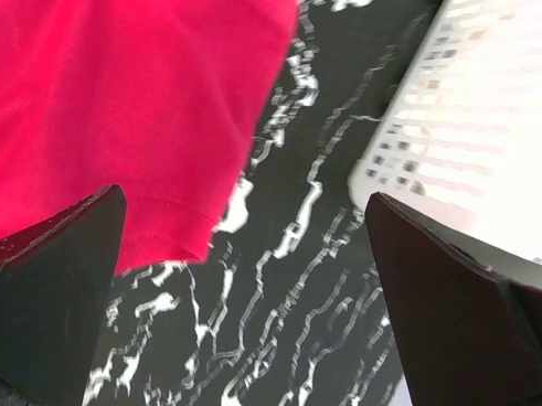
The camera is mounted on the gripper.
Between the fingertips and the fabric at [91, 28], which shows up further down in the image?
The fingertips
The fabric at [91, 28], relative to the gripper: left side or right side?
Left
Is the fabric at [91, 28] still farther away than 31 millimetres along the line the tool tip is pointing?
Yep
